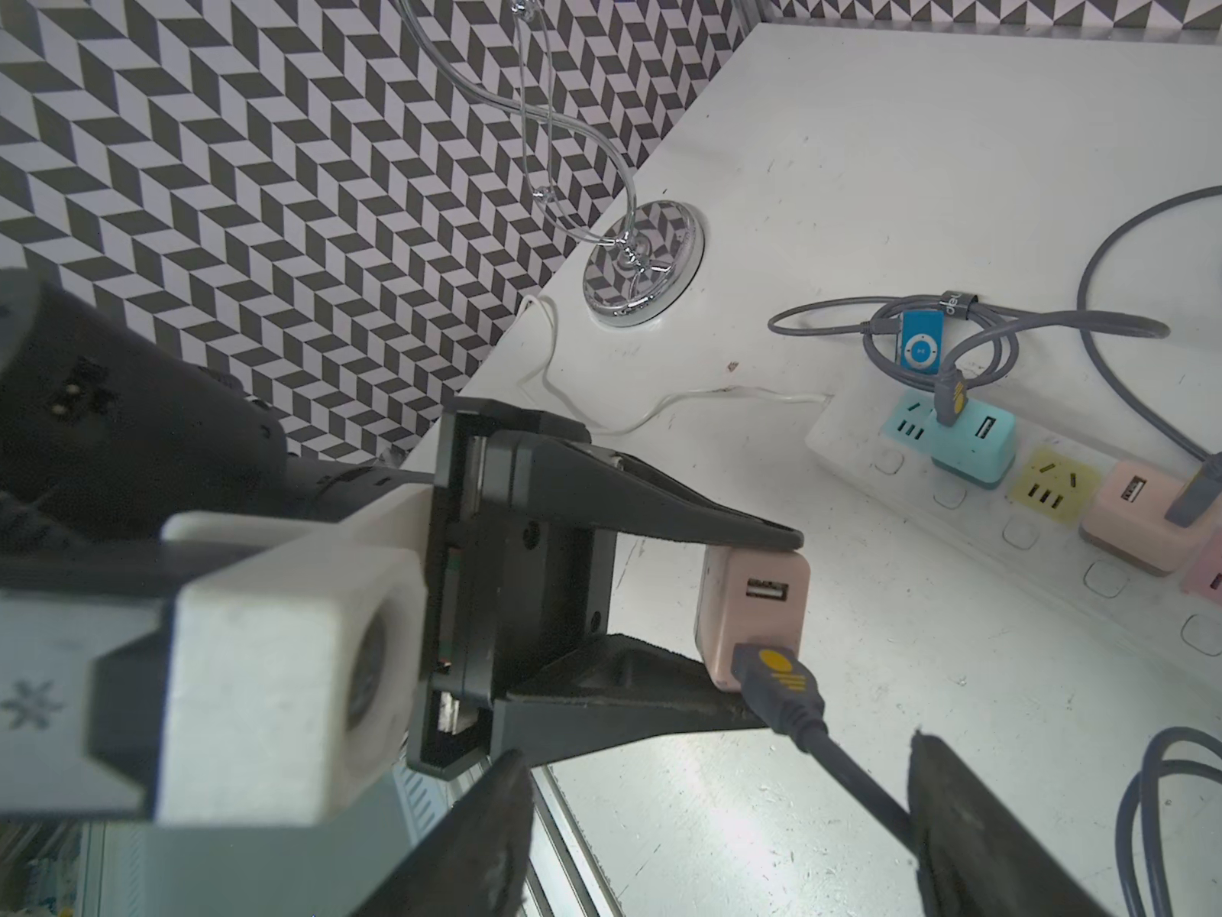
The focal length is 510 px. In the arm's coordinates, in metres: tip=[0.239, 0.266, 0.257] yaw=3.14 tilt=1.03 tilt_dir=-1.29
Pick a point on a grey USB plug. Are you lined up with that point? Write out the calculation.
Grey USB plug: at (777, 688)
Spot straight below the gripper: (877, 778)
Error right in the image ≈ 0.006 m (as if seen from straight overhead; perspective puts the point's pixel left of the landing spot)
Error up in the image ≈ 0.017 m
Image right, in the arm's axes = (cos(yaw), sin(yaw)) = (cos(3.14), sin(3.14)) = (-1.000, 0.002)
Image up, in the arm's axes = (-sin(yaw), cos(yaw)) = (-0.002, -1.000)
Move = error right × image right + error up × image up = 0.006 × (-1.000, 0.002) + 0.017 × (-0.002, -1.000) = (-0.006, -0.017) m
Goal = tip + move = (0.239, 0.266) + (-0.006, -0.017) = (0.233, 0.249) m
Distance to move = √((-0.006)² + (-0.017)²) = 0.018 m
Lined up (within 0.02 m)? 0.018 < 0.02, so yes
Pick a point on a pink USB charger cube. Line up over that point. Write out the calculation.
Pink USB charger cube: at (748, 611)
Spot straight below the gripper: (877, 778)
Error right in the image ≈ -0.004 m
Error up in the image ≈ 0.038 m
Image right, in the arm's axes = (cos(yaw), sin(yaw)) = (cos(3.14), sin(3.14)) = (-1.000, 0.002)
Image up, in the arm's axes = (-sin(yaw), cos(yaw)) = (-0.002, -1.000)
Move = error right × image right + error up × image up = -0.004 × (-1.000, 0.002) + 0.038 × (-0.002, -1.000) = (0.004, -0.038) m
Goal = tip + move = (0.239, 0.266) + (0.004, -0.038) = (0.243, 0.228) m
Distance to move = √(0.004² + (-0.038)²) = 0.038 m
Lined up to begin with (within 0.02 m)? 0.038 ≥ 0.02, so no
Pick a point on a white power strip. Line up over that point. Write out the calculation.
White power strip: at (890, 466)
Spot straight below the gripper: (877, 778)
Error right in the image ≈ 0.039 m
Error up in the image ≈ 0.166 m
Image right, in the arm's axes = (cos(yaw), sin(yaw)) = (cos(3.14), sin(3.14)) = (-1.000, 0.002)
Image up, in the arm's axes = (-sin(yaw), cos(yaw)) = (-0.002, -1.000)
Move = error right × image right + error up × image up = 0.039 × (-1.000, 0.002) + 0.166 × (-0.002, -1.000) = (-0.039, -0.166) m
Goal = tip + move = (0.239, 0.266) + (-0.039, -0.166) = (0.200, 0.100) m
Distance to move = √((-0.039)² + (-0.166)²) = 0.171 m
Lined up to begin with (within 0.02 m)? 0.171 ≥ 0.02, so no
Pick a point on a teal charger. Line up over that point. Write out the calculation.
Teal charger: at (976, 447)
Spot straight below the gripper: (877, 778)
Error right in the image ≈ 0.085 m
Error up in the image ≈ 0.154 m
Image right, in the arm's axes = (cos(yaw), sin(yaw)) = (cos(3.14), sin(3.14)) = (-1.000, 0.002)
Image up, in the arm's axes = (-sin(yaw), cos(yaw)) = (-0.002, -1.000)
Move = error right × image right + error up × image up = 0.085 × (-1.000, 0.002) + 0.154 × (-0.002, -1.000) = (-0.085, -0.154) m
Goal = tip + move = (0.239, 0.266) + (-0.085, -0.154) = (0.154, 0.112) m
Distance to move = √((-0.085)² + (-0.154)²) = 0.176 m
Lined up to begin with (within 0.02 m)? 0.176 ≥ 0.02, so no
